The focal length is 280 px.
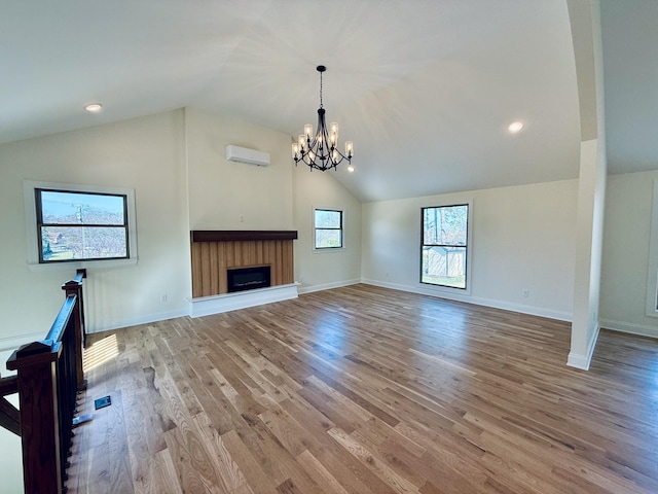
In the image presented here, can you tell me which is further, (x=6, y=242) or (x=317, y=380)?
(x=6, y=242)

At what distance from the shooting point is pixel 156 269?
14.8 ft

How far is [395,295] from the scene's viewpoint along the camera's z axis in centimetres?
617

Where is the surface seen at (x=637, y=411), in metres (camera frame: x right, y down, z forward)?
(2.46, 1.30, 2.21)

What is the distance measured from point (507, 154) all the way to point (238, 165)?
180 inches

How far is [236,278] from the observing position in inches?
207

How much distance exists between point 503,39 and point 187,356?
15.6 ft

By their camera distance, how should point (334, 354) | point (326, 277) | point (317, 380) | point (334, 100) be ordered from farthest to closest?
1. point (326, 277)
2. point (334, 100)
3. point (334, 354)
4. point (317, 380)

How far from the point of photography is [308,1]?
2324 millimetres

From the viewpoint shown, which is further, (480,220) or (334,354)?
(480,220)

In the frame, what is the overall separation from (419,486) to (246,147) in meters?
5.29

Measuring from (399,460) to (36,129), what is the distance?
493 cm

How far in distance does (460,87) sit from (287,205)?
365 cm

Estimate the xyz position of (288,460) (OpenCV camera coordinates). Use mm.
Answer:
(-256, 1345, 1751)

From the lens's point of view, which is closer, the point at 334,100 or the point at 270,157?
the point at 334,100

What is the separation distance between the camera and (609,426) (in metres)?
2.03

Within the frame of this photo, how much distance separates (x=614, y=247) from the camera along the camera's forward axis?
13.3 ft

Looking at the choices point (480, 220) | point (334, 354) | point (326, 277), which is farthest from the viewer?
point (326, 277)

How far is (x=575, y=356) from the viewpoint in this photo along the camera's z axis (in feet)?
9.54

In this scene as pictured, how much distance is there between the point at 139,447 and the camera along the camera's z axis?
1.86 metres

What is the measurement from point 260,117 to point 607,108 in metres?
4.76

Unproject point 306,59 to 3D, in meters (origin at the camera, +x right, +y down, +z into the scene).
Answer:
(-0.25, -2.13, 3.15)

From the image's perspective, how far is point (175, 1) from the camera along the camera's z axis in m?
1.87
